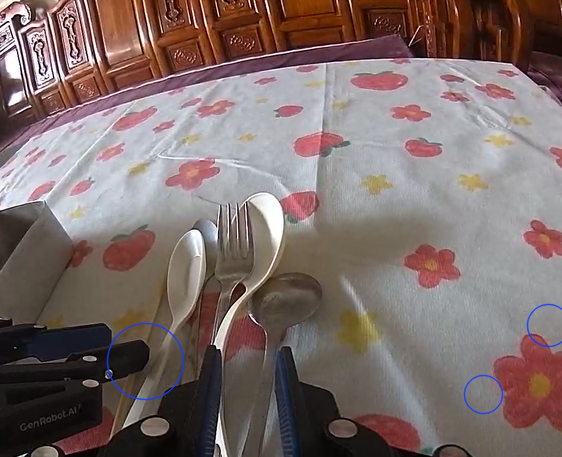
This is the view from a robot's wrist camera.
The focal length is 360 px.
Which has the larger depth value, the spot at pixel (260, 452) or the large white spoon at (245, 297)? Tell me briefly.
The large white spoon at (245, 297), I'd say.
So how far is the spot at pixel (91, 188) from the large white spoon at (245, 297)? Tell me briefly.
roughly 11.5in
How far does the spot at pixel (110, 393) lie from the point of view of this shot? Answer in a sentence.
I'd estimate 7.1in.
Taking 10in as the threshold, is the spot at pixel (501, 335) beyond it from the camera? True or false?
False.
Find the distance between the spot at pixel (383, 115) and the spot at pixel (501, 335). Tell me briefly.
Approximately 10.8in.
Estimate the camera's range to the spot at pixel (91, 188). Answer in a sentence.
That's 15.3in.
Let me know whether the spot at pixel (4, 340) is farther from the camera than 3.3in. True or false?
True.
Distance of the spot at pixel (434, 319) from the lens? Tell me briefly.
7.2in from the camera.
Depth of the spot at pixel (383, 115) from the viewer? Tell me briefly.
Approximately 14.7in.
